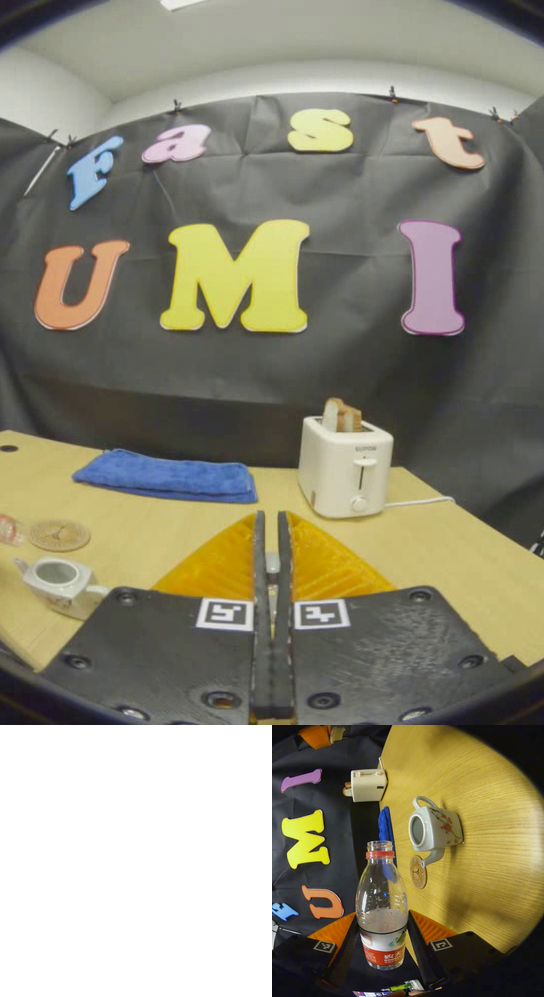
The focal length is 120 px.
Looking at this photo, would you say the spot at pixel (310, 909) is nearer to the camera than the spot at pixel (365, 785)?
no
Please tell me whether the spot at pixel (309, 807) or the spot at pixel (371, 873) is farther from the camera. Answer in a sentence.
Checking the spot at pixel (309, 807) against the spot at pixel (371, 873), the farther from the camera turns out to be the spot at pixel (309, 807).
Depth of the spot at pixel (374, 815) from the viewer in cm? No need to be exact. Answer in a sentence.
The depth of the spot at pixel (374, 815) is 60 cm.
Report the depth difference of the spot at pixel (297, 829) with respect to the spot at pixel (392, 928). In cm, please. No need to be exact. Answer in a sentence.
Taking the spot at pixel (392, 928) as the reference, the spot at pixel (297, 829) is farther away by 35 cm.
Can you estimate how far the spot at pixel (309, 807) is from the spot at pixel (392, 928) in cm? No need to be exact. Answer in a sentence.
A string stretched from the spot at pixel (392, 928) to the spot at pixel (309, 807) would measure 77 cm.
